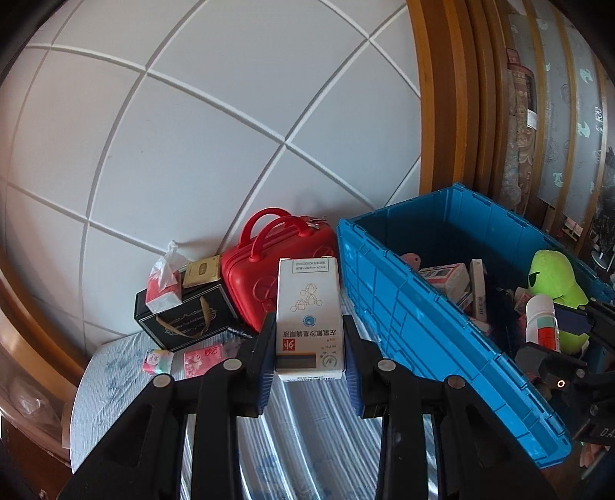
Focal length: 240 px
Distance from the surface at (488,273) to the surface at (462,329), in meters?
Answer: 0.427 m.
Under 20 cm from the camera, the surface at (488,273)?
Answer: No.
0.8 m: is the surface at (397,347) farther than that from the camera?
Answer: No.
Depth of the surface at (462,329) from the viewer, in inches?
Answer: 9.5 in.
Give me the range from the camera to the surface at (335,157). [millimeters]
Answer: 632 mm.
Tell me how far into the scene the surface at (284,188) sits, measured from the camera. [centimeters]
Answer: 63.2 cm.
